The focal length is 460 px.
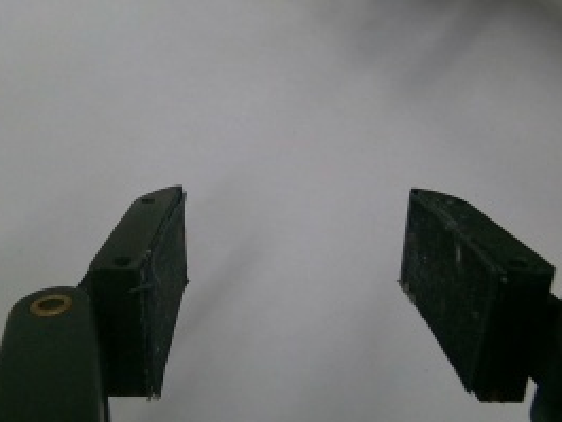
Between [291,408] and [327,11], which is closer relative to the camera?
[291,408]

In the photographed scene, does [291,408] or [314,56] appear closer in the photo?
[291,408]

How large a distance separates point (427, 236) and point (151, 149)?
0.108m

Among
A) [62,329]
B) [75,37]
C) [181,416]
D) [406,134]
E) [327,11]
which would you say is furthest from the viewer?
[327,11]

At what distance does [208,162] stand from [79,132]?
4.8cm

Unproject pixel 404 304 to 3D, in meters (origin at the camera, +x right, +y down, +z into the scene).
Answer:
(0.045, 0.034, 0.172)

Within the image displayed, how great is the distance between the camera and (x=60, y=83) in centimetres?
16.7

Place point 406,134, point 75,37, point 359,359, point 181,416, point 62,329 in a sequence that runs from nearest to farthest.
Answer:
point 62,329
point 181,416
point 359,359
point 75,37
point 406,134

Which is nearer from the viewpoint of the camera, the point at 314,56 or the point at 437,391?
the point at 437,391

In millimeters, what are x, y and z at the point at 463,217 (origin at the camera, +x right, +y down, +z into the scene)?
(35, 1, 92)

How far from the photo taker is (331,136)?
7.71 inches

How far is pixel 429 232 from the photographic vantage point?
0.097 metres

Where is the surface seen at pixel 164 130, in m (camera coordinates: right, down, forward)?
(-0.044, -0.031, 0.172)

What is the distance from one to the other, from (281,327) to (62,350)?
0.101 metres

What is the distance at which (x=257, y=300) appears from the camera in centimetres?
15.5

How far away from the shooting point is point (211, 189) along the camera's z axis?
6.60 inches

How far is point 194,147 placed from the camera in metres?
0.173

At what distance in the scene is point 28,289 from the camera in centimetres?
13.4

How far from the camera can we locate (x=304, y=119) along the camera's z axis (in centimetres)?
19.5

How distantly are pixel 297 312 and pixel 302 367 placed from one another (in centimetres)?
1.8

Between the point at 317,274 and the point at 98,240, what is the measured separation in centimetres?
7.6

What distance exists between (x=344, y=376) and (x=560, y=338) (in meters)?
0.092

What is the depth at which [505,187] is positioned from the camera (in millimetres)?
214
